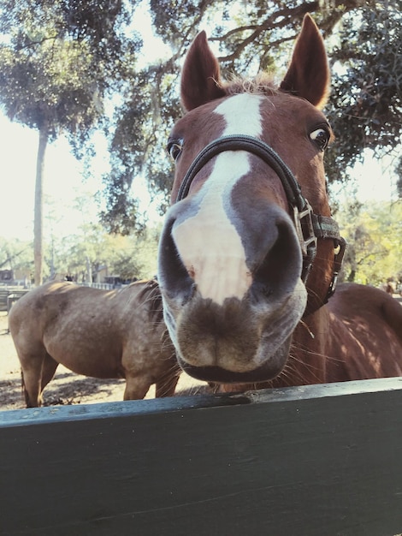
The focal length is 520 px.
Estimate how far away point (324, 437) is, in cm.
125.9
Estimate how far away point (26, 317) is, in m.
5.083
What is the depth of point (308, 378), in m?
1.972
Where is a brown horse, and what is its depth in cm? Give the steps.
Location: (94, 336)
Edges: (10, 328), (173, 347)
Apparent span = √((173 - 10)² + (347 - 328)²) = 164 px
Physical span ≈ 150.0 cm
Distance = focal length · physical span / apparent span = 520 · 150.0 / 164 = 475.6 cm
